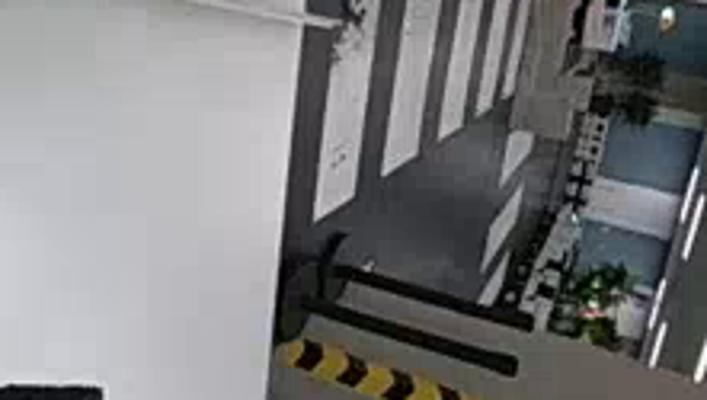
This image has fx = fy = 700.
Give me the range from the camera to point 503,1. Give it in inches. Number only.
193.3

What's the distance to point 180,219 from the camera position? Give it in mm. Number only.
535

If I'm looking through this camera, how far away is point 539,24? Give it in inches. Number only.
253.6

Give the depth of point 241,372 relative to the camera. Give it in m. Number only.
0.696

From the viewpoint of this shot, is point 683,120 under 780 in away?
Yes

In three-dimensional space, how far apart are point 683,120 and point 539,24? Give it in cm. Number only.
909.7

